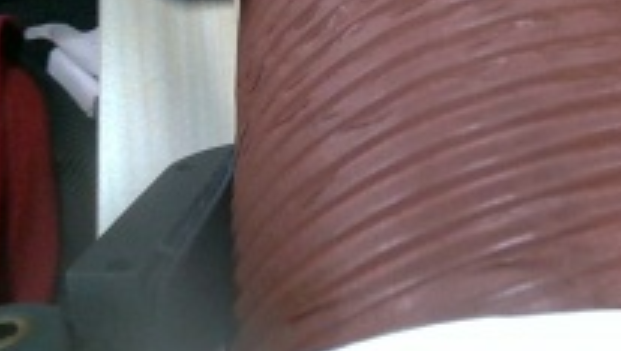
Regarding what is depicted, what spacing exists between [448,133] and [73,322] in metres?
0.042

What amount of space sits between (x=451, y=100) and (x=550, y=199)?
0.013 m

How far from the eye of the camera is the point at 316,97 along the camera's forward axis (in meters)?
0.070

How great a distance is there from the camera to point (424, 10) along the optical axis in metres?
0.065

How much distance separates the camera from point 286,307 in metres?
0.066

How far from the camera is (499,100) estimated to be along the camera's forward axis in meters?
0.060

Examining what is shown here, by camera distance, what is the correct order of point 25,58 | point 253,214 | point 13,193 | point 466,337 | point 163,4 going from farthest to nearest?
point 25,58 → point 13,193 → point 163,4 → point 253,214 → point 466,337

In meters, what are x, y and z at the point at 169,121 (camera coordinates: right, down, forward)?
(-0.042, -0.017, 0.206)

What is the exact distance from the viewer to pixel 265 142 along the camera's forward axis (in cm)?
7.6

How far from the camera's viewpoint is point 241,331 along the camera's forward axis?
0.073m

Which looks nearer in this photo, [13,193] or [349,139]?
[349,139]

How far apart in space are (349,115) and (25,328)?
0.122 ft

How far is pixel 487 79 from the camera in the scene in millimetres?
61

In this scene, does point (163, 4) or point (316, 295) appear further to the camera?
point (163, 4)

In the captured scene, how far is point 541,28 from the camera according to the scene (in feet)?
0.203

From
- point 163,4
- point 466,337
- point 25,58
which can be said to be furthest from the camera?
point 25,58

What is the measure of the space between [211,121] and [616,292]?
163 mm

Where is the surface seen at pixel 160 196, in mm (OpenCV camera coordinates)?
(-18, 3, 86)

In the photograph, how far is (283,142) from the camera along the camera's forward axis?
7.3 centimetres

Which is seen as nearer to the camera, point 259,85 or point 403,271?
point 403,271

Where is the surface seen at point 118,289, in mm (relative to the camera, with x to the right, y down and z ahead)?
(-19, 11, 69)

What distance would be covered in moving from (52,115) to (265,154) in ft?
0.797
